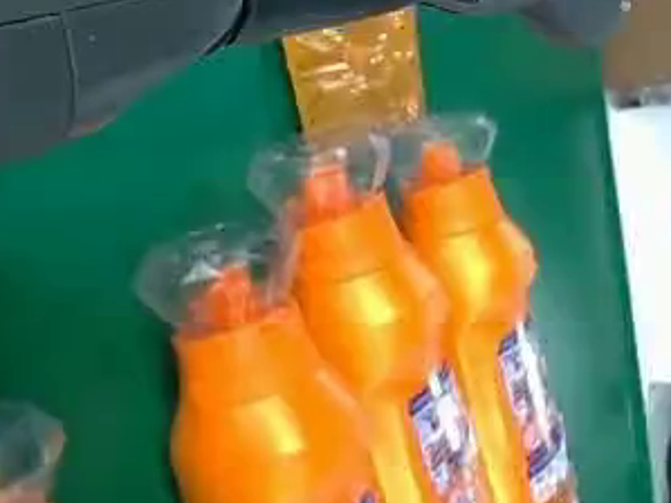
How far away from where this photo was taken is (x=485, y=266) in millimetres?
499

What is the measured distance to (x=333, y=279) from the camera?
406 millimetres

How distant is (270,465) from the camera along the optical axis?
1.154ft

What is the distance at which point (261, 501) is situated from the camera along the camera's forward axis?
352 mm
